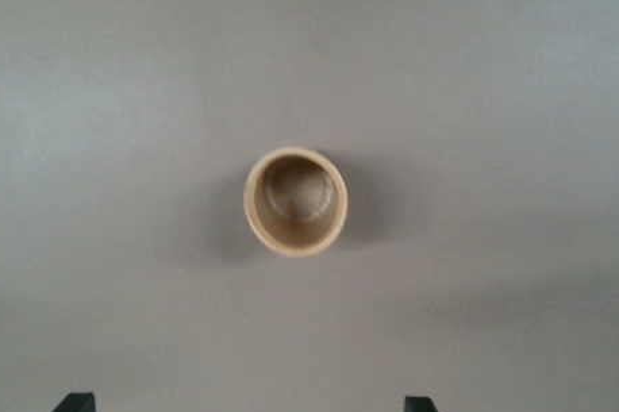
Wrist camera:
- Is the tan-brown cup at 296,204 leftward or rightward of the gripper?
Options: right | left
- right
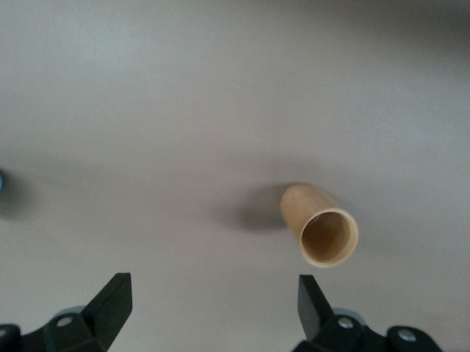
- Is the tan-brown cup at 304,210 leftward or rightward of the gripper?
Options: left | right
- right
